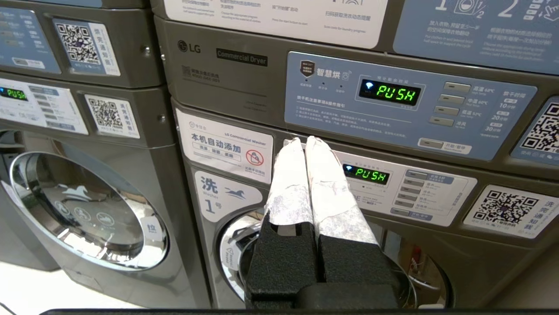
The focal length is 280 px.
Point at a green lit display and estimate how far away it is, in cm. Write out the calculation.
Location: (395, 92)
Edges: (360, 87), (419, 97)
Size in pixels = √((419 − 360)² + (97 − 87)²) = 60 px
Actual size ≈ 7.1 cm
Distance = focal length × actual size ÷ size in pixels = 280 × 7.1 ÷ 60 = 33.1 cm
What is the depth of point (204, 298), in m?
1.021
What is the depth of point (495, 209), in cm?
40.9
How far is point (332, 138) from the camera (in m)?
0.409
